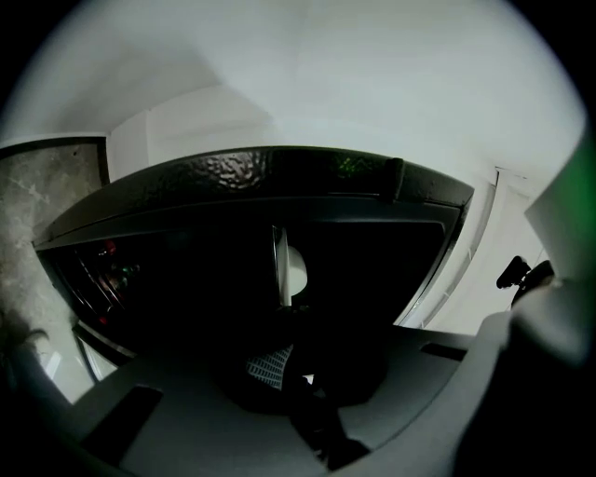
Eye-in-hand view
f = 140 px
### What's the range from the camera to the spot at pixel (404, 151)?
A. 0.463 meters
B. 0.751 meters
A

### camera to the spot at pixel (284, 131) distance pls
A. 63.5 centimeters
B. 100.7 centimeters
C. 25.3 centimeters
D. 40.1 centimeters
D

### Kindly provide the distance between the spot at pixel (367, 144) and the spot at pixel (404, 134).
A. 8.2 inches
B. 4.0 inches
A

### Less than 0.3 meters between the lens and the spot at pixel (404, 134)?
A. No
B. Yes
A

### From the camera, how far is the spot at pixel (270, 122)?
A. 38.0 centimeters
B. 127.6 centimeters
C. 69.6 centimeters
A

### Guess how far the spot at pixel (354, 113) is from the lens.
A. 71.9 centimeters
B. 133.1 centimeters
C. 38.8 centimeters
C

